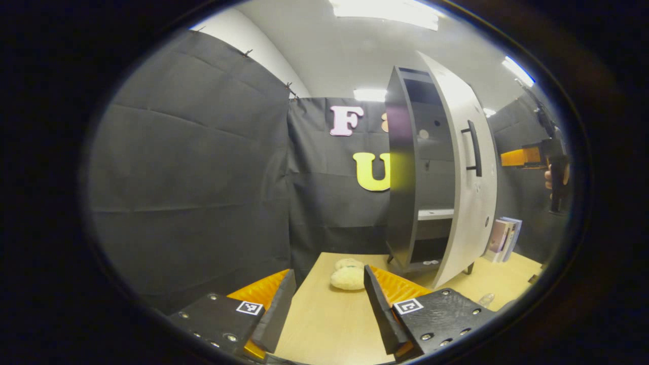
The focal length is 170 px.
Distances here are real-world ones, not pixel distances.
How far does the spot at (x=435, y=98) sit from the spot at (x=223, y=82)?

1.122 m

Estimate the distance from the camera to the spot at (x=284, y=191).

1.115 m

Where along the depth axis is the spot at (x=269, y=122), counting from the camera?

1.013 m

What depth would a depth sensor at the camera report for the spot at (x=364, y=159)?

1.189 m

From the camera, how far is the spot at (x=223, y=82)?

0.557 m

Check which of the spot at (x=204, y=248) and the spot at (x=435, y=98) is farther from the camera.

the spot at (x=435, y=98)

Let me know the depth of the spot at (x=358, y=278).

0.491 m

